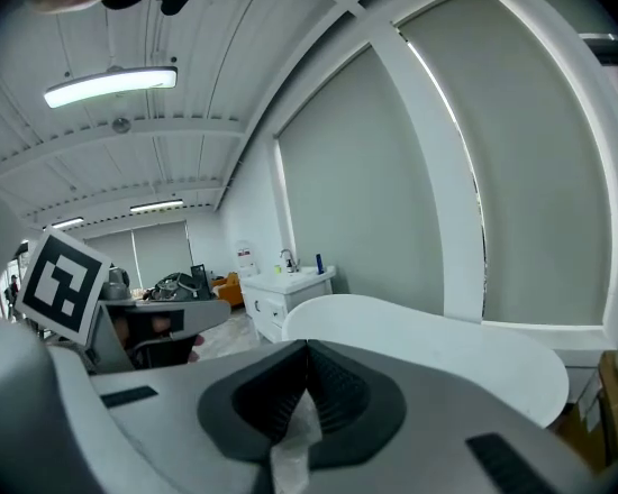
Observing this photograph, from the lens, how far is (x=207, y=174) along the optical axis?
3.171m

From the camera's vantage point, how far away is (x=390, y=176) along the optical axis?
1050 millimetres

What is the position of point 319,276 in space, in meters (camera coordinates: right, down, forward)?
(0.083, 0.231, 1.296)

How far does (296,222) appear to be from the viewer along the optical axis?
201.2cm

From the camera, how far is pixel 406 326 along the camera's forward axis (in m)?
0.866

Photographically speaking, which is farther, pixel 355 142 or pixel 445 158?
pixel 355 142

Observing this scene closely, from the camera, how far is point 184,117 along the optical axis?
1.551m

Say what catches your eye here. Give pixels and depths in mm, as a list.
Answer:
- bathtub [427, 336]: 762 mm

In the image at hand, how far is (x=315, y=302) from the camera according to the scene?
3.565ft

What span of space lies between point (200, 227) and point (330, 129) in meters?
4.627

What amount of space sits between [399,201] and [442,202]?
1.054 ft

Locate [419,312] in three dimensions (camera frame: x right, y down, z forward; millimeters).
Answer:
(637, 369, 834)

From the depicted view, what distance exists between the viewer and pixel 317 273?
4.824 feet

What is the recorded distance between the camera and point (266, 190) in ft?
7.032

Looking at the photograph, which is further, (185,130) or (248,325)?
(248,325)

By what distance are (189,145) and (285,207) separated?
6.248 feet

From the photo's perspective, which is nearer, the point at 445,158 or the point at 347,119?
the point at 445,158

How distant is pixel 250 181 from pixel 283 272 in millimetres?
1623
